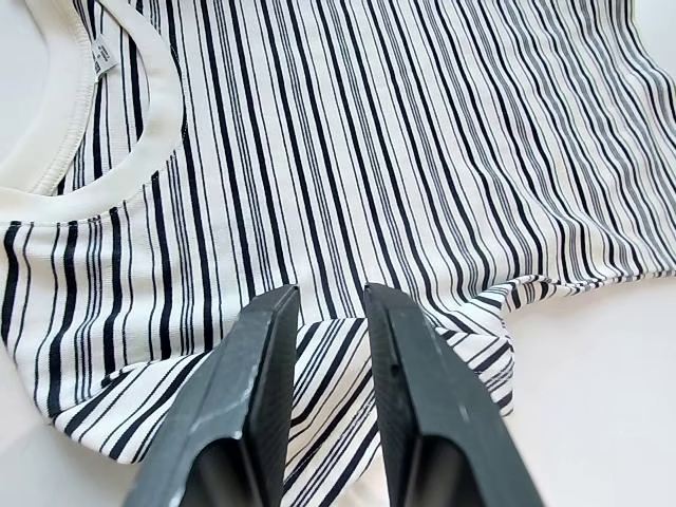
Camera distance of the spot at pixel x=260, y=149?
The depth of the spot at pixel x=260, y=149 is 18.2 cm.
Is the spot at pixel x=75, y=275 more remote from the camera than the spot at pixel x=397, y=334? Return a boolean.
true
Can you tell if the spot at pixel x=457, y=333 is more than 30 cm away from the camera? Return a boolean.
false
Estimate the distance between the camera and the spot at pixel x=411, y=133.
From the lens, the spot at pixel x=411, y=133 is about 20.4 cm away.
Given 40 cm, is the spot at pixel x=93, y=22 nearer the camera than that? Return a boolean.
true
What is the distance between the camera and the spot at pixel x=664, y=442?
The depth of the spot at pixel x=664, y=442 is 18.4 cm.
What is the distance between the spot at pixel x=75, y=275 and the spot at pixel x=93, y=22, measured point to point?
As the crow flies, the spot at pixel x=75, y=275 to the spot at pixel x=93, y=22 is 14.7 cm.
